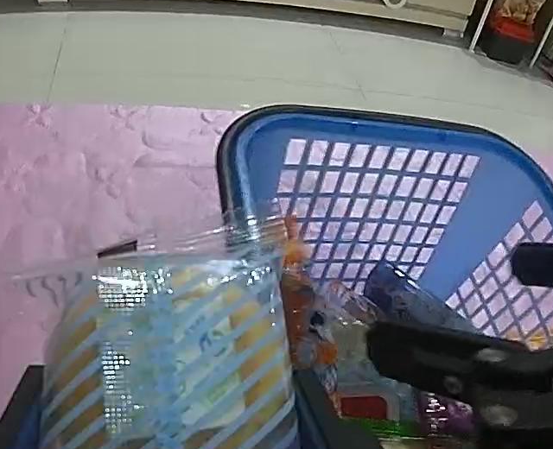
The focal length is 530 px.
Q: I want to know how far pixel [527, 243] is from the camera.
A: That's 20.8cm.
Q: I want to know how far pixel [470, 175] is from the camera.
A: That's 27.0cm.
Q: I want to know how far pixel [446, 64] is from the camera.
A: That's 152.1cm.
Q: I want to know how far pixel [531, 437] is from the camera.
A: That's 9.6cm.
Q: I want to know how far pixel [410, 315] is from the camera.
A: That's 27.7cm.
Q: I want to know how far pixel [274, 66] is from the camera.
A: That's 127.4cm.
